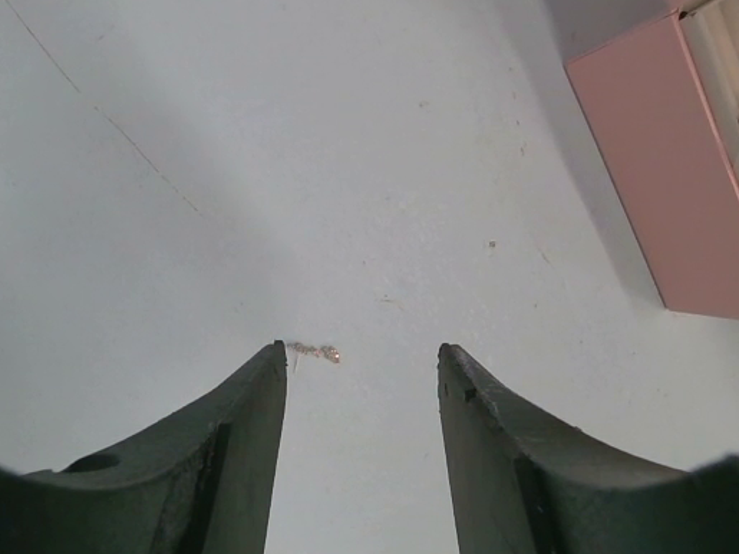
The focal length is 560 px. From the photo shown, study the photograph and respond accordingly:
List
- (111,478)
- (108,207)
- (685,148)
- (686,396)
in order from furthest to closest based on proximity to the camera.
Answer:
(686,396)
(685,148)
(108,207)
(111,478)

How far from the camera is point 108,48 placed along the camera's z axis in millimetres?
256

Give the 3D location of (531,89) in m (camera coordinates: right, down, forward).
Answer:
(0.094, -0.109, 0.327)

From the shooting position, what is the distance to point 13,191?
24.6 centimetres

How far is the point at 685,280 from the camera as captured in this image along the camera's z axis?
33.8 cm

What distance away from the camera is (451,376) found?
0.418ft

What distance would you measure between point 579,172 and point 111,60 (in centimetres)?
26.1

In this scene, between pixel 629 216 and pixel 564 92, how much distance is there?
0.285ft

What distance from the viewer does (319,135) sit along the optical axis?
0.289 meters

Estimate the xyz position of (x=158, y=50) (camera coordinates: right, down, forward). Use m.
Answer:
(-0.099, -0.106, 0.263)

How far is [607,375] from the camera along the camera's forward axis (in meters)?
0.354

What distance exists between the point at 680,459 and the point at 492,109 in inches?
10.53

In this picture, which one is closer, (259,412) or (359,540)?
(259,412)

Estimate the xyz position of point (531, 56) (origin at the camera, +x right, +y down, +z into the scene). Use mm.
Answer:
(94, -127, 326)

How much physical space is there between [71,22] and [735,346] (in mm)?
443

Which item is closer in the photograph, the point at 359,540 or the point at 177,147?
the point at 177,147

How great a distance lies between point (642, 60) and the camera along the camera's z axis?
0.936 feet

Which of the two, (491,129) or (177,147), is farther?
(491,129)

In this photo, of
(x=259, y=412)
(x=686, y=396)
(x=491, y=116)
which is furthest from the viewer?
(x=686, y=396)

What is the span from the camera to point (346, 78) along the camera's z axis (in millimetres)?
292

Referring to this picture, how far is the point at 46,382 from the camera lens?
0.832ft

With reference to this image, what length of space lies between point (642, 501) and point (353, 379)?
0.261m

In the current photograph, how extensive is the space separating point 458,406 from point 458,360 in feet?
0.043
